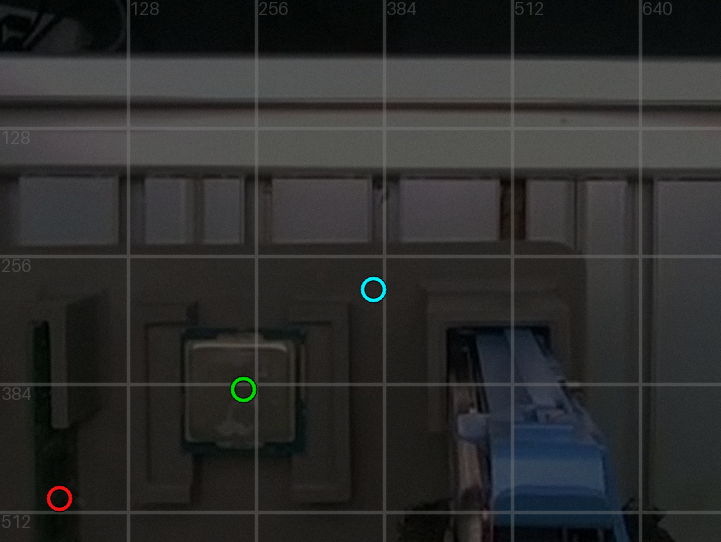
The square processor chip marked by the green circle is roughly 3.5 centimetres across.
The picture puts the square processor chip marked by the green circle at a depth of 26.6 centimetres.
